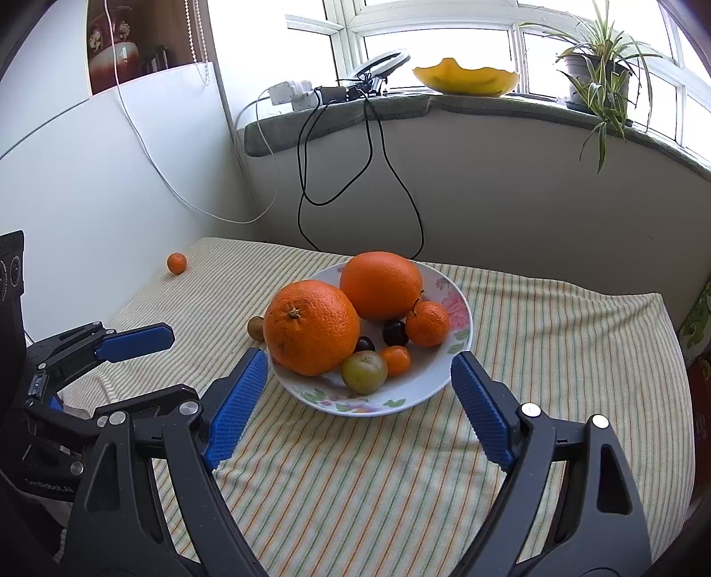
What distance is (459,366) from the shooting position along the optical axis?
10.1 centimetres

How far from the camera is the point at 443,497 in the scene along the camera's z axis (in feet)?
0.427

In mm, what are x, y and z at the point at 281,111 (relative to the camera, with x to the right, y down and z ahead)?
(-181, -405, 542)

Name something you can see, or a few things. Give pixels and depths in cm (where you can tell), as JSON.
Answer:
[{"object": "kumquat", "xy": [397, 360], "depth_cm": 20.3}, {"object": "white panel", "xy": [111, 178]}]

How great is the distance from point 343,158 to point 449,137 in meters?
0.197

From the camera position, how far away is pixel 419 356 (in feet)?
0.713

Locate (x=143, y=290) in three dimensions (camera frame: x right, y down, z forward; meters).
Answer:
(-0.407, 0.017, 0.404)

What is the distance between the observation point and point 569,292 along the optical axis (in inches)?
9.31

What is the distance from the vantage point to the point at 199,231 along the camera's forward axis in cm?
52.5

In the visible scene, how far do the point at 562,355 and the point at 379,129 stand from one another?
417 millimetres

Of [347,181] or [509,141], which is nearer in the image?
[509,141]

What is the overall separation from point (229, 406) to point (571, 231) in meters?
0.521

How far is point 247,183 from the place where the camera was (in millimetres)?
617

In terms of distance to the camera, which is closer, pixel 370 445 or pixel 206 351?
pixel 370 445

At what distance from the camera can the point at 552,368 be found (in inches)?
7.31

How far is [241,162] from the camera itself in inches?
22.69

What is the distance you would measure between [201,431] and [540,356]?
0.251 meters

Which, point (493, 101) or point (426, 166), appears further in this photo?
point (426, 166)
